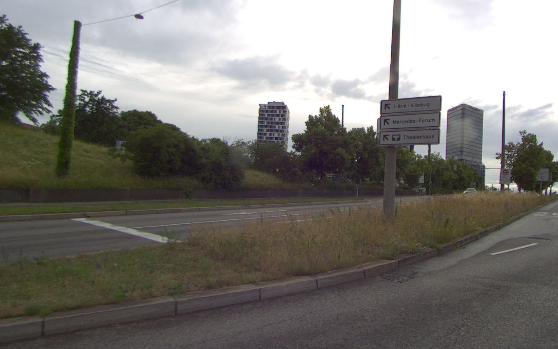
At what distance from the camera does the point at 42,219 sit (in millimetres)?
12023

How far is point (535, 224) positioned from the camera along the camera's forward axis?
1421cm

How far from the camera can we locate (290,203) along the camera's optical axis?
2313 centimetres

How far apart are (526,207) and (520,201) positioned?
2.25 feet

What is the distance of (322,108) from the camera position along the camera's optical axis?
4828cm

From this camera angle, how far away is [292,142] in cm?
4848

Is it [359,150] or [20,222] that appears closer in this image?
[20,222]

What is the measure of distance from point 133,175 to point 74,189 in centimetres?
540

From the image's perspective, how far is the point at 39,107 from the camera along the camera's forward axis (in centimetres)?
3779

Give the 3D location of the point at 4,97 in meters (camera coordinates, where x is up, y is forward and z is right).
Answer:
(6.54, 32.77, -24.16)

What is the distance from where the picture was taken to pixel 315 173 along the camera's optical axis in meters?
44.1

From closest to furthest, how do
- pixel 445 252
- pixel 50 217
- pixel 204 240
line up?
pixel 204 240, pixel 445 252, pixel 50 217

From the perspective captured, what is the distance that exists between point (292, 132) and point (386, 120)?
36.0 m

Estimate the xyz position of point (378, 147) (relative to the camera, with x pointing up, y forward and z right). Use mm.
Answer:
(3958, 54122, 15212)

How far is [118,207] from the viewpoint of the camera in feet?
48.9

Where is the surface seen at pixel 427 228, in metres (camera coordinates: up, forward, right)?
(-1.43, 9.70, 4.14)

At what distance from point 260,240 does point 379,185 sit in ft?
176

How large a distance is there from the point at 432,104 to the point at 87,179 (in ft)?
74.1

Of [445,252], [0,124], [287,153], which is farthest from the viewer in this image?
[287,153]

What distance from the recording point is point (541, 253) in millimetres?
7934

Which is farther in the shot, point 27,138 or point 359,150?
point 359,150

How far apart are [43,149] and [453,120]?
95.5 feet
